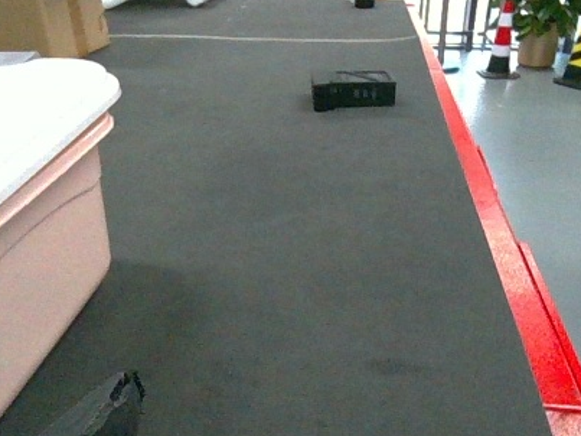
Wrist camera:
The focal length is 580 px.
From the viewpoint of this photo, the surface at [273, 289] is 19.6in away.
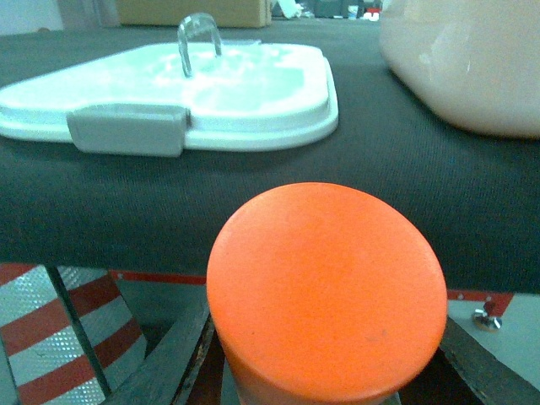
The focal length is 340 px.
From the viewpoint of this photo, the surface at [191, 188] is 7.2in away.
